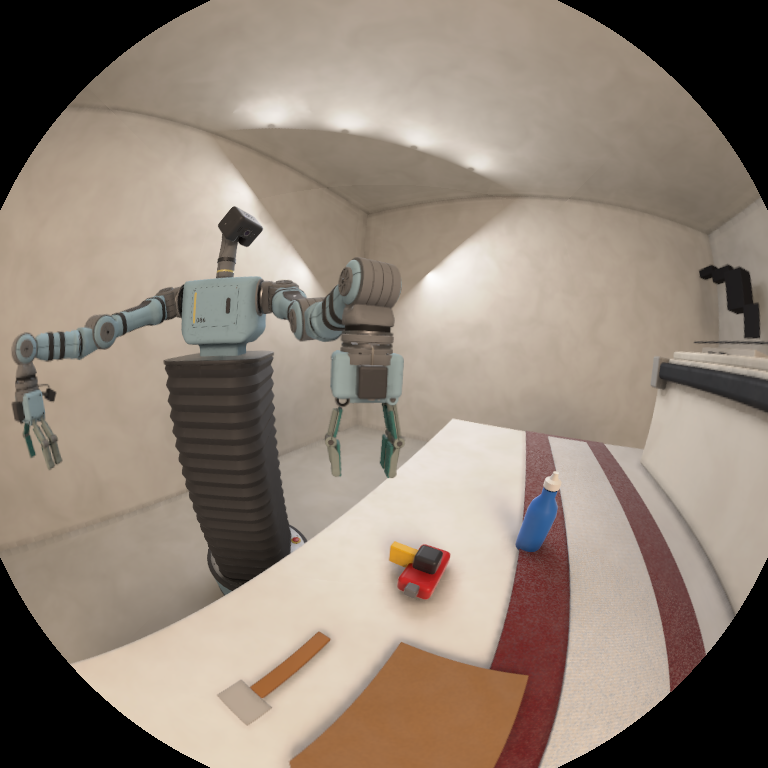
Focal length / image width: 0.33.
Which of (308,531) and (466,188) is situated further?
(466,188)

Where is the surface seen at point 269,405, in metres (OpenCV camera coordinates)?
(-0.406, 0.076, 0.837)

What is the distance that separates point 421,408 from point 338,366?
105.78 inches

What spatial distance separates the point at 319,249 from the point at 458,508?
262.4cm

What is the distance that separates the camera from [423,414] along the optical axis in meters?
2.899

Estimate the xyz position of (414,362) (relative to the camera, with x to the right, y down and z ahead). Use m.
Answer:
(0.348, -0.245, 2.874)

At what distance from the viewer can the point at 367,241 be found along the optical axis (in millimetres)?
2963

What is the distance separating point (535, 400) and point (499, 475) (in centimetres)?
187.4

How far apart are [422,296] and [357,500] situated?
85.77 inches

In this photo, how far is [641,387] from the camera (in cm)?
160.2

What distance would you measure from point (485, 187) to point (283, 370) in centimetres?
279.9

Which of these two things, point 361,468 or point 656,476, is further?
point 361,468

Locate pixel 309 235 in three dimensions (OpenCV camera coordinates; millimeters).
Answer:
(-754, -1503, 2193)

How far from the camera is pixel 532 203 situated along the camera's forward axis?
74.55 inches

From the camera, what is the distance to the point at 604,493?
539 millimetres

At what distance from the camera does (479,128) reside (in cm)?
111.4

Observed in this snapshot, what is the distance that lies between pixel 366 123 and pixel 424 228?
59.11 inches

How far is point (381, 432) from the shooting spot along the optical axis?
124.91 inches

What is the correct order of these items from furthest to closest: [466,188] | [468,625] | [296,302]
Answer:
[466,188] > [296,302] > [468,625]

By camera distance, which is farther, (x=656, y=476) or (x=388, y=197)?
(x=388, y=197)

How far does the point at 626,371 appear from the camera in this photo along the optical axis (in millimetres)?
1687

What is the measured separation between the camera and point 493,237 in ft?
7.221

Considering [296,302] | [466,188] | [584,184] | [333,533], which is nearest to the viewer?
[296,302]
